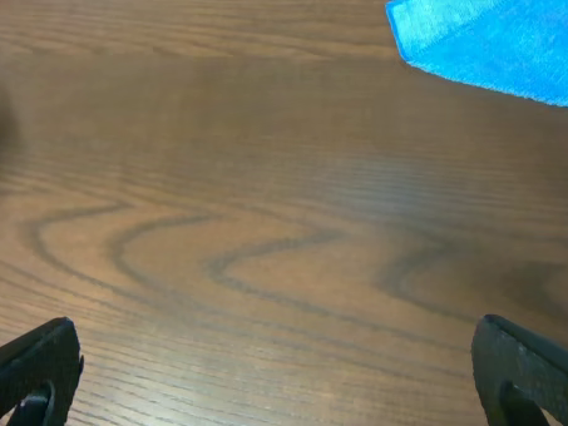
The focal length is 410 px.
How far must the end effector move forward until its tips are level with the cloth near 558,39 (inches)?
~11.4 in
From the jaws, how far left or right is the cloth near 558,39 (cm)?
right: 23.8 cm
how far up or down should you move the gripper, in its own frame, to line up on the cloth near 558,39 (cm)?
up: 5.3 cm
